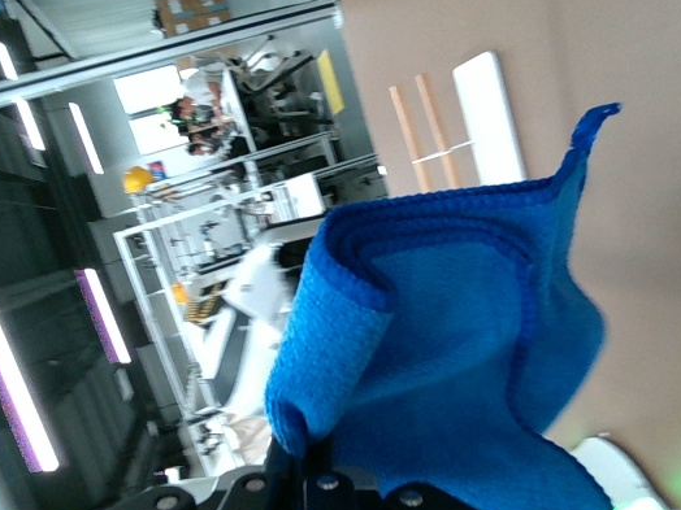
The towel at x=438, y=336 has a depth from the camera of 15.7 centimeters.
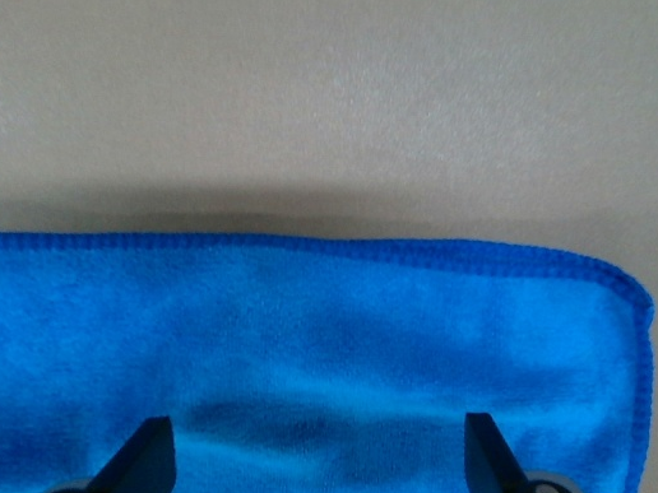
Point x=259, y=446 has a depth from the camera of 16.1 centimeters.
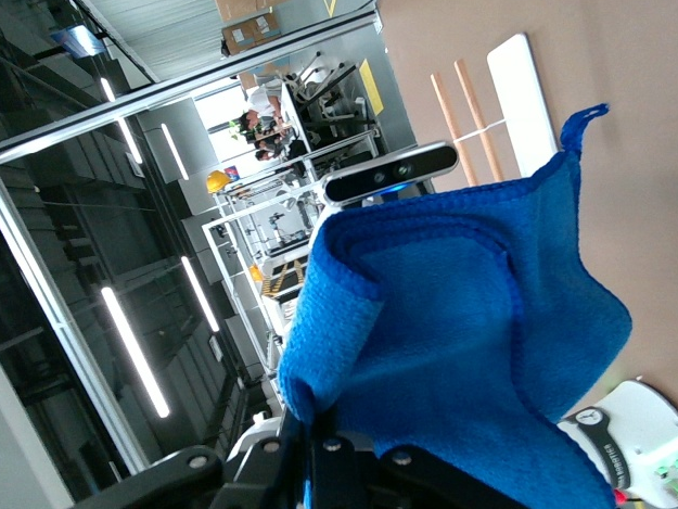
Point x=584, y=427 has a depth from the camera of 66.6 centimeters.
